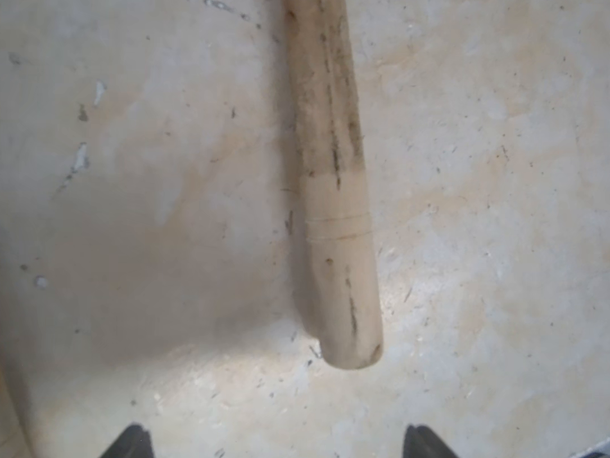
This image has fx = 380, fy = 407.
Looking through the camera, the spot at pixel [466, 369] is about 17.1 cm away.
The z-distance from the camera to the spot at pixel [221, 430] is 14.1 cm.
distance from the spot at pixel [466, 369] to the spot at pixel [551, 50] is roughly 12.7 cm
